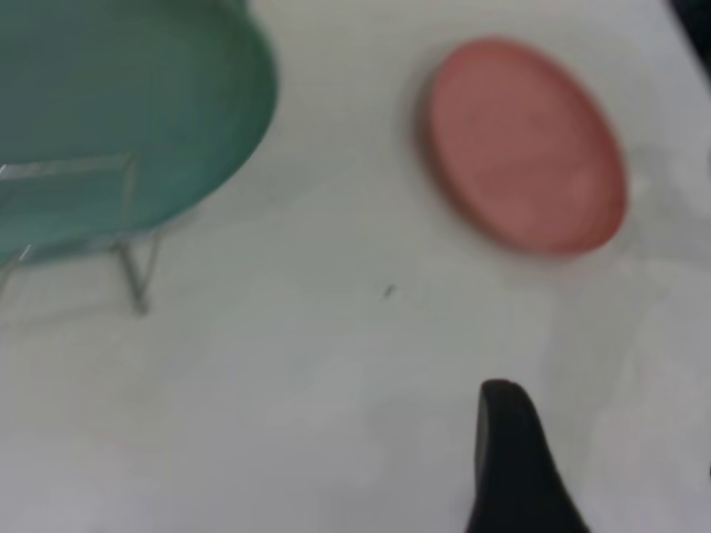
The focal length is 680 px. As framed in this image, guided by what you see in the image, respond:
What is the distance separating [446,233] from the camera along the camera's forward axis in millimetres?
448

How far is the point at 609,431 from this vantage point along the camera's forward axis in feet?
1.433

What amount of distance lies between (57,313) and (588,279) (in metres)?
0.343

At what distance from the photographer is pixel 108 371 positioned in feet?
1.082

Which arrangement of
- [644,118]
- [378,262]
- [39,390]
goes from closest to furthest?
[39,390]
[378,262]
[644,118]

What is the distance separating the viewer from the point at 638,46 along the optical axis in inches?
25.22

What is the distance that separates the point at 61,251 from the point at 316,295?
13.5 centimetres

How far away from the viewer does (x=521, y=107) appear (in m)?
0.515

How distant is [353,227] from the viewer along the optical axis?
0.421 meters

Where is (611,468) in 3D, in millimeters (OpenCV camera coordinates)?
(154, 120, 426)

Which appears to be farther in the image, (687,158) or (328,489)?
(687,158)

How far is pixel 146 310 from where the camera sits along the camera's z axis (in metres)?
0.348

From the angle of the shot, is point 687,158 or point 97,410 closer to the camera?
point 97,410

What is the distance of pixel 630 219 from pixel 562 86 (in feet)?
0.382

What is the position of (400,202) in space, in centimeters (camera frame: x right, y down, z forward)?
(2.4, -4.7, 44.4)

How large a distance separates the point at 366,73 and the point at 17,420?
0.309 meters

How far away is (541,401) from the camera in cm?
42.5

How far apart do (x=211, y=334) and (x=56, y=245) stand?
87 mm

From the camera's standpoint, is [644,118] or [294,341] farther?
[644,118]

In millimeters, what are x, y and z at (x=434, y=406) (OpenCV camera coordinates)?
(42, 77, 395)

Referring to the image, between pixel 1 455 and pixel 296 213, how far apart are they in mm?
197

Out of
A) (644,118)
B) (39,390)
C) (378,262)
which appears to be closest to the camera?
(39,390)

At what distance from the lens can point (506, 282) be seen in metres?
0.452
